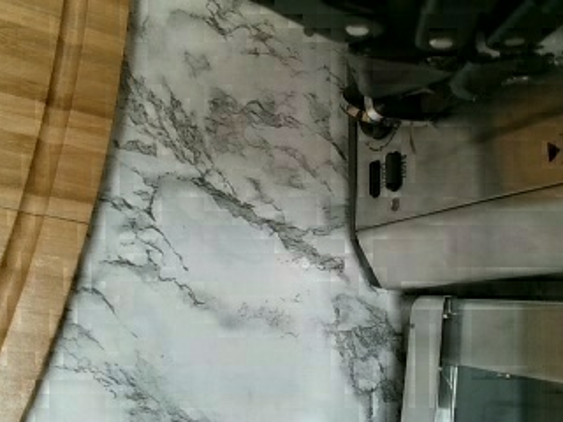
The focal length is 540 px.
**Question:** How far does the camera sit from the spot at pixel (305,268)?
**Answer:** 26.8cm

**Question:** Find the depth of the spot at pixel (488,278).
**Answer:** 18.4cm

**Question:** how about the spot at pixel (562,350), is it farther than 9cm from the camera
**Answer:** yes

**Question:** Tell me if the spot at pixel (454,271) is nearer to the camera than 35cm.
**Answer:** yes

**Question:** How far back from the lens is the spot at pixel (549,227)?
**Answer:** 15.4cm

